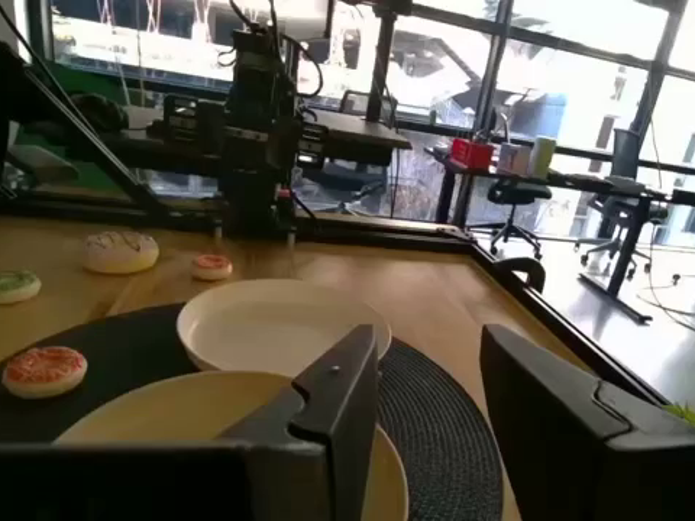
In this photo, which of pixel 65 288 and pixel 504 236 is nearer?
pixel 65 288

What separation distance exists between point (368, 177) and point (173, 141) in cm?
296.5

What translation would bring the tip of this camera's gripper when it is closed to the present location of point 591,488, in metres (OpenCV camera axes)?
(0.010, 0.011, -0.051)

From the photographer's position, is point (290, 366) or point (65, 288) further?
point (65, 288)

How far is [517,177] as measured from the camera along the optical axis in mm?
2539

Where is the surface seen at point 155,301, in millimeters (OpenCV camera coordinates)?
(-201, 44, 515)

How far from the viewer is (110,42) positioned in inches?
128.55

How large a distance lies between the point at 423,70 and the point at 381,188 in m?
0.956

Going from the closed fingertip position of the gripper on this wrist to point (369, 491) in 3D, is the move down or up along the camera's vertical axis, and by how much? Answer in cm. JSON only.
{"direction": "down", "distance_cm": 12.0}

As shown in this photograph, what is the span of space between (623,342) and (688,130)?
8.630ft

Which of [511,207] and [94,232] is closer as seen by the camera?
[94,232]

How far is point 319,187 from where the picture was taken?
11.328ft

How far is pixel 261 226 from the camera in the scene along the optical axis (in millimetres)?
749

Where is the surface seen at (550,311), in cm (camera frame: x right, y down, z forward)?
(26.6, 6.7, 58.9)

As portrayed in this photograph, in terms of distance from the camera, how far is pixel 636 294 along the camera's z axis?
10.990ft

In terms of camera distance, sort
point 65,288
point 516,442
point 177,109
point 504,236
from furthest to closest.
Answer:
point 504,236 → point 177,109 → point 65,288 → point 516,442

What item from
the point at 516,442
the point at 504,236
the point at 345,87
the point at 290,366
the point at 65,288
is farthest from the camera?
the point at 504,236

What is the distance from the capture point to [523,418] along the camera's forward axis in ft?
0.256

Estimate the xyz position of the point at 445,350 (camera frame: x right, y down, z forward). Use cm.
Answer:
(10.5, 9.7, 49.3)

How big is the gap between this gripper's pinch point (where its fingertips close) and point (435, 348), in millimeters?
404

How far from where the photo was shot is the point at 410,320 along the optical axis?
550 millimetres

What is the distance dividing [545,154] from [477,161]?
38.5cm

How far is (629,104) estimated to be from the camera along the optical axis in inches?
150.53

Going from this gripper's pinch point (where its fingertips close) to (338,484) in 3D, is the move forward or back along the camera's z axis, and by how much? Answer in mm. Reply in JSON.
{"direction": "back", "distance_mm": 43}

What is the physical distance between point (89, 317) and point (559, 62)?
4072 mm

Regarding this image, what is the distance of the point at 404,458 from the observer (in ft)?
1.101

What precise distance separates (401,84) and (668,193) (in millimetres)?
2005
